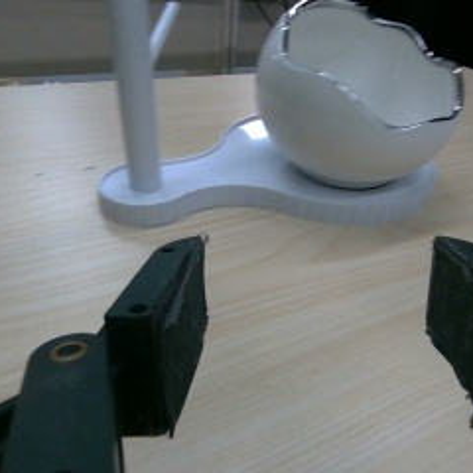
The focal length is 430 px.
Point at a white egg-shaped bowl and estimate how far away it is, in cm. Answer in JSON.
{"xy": [339, 123], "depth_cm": 23.7}
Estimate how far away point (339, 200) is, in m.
0.278
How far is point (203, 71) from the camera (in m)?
1.696
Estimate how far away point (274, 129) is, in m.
0.270
